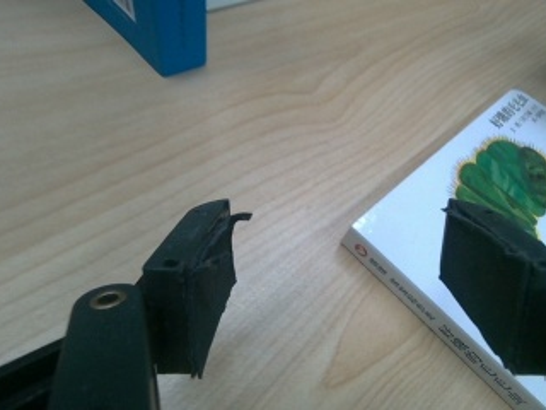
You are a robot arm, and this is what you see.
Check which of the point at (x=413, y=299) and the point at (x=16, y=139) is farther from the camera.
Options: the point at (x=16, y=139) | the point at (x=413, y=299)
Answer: the point at (x=16, y=139)
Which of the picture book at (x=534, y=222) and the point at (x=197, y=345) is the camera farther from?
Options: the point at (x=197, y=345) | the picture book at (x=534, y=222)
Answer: the picture book at (x=534, y=222)
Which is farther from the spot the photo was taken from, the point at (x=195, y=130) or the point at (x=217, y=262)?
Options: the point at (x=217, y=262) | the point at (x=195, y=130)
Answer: the point at (x=195, y=130)
